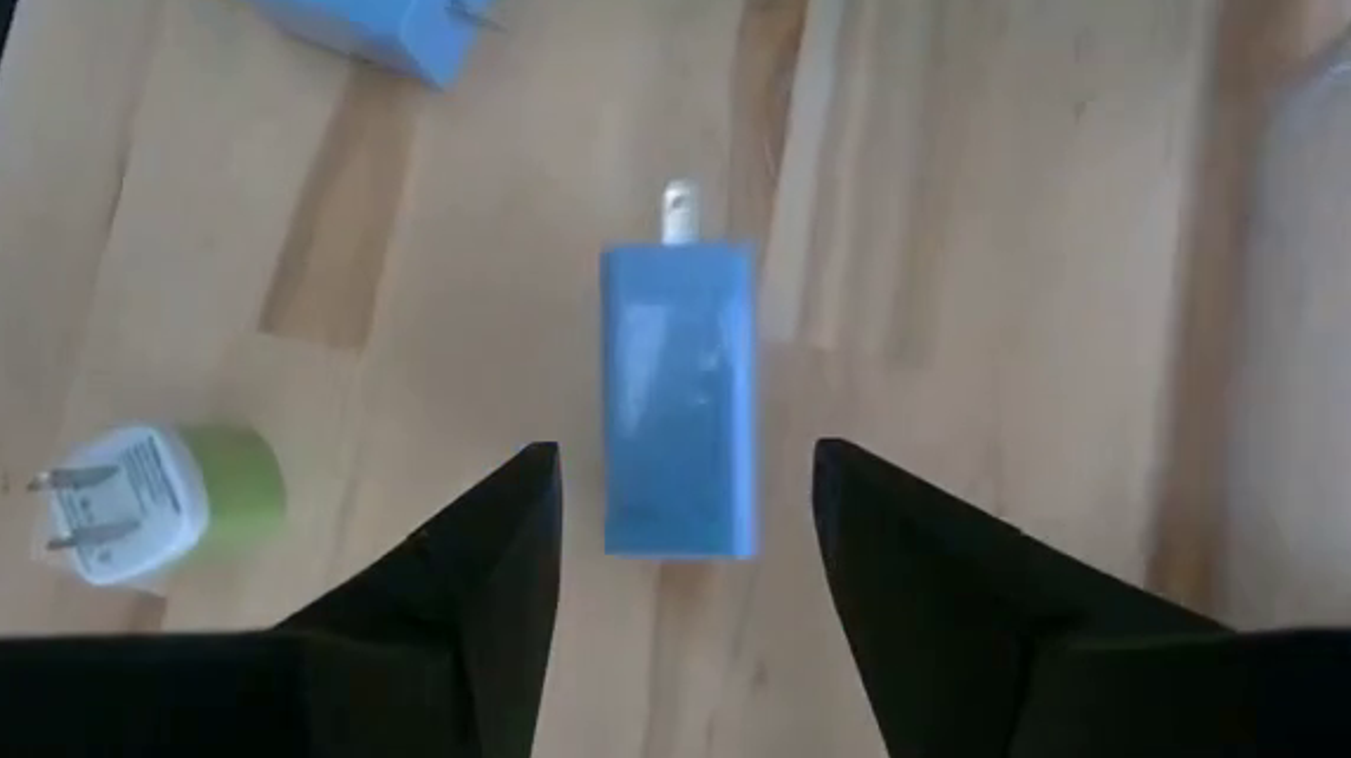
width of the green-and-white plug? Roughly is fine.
3 cm
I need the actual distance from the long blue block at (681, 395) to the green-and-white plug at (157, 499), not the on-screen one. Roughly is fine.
11 cm
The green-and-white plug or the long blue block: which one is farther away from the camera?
The green-and-white plug
